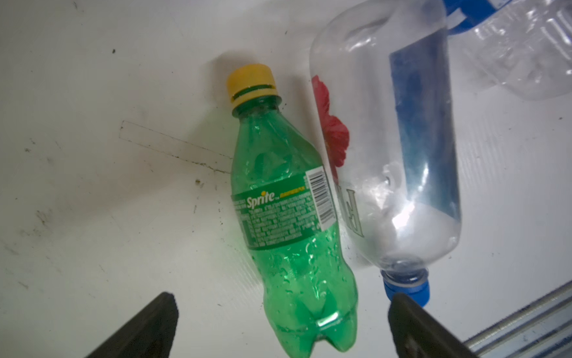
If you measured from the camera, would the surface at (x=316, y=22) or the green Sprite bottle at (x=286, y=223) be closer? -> the green Sprite bottle at (x=286, y=223)
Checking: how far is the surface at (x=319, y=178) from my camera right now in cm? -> 12.1 cm
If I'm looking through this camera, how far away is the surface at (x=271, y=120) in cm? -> 12.7 cm
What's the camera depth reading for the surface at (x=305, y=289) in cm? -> 11.8 cm
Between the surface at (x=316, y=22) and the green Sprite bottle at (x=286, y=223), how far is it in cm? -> 12.6 cm
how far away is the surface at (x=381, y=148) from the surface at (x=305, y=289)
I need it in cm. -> 8.0 cm
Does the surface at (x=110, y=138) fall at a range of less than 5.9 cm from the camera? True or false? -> false
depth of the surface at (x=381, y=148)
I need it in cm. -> 11.3 cm
